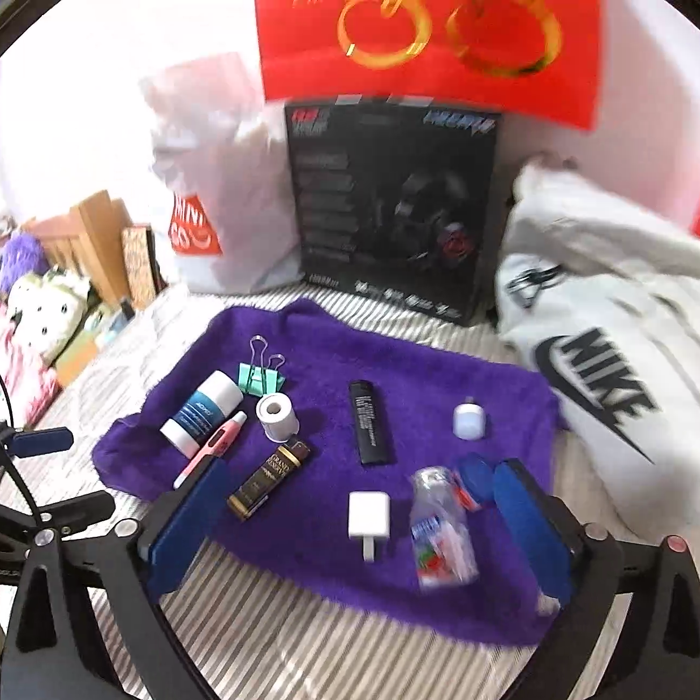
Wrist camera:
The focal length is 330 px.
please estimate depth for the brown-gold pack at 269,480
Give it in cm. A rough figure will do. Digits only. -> 23
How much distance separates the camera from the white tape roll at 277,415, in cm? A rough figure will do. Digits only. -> 24
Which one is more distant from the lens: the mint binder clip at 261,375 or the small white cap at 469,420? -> mint binder clip
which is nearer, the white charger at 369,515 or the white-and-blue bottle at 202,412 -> white charger
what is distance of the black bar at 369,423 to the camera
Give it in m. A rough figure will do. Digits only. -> 0.26
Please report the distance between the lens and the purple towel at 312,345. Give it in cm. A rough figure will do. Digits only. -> 32
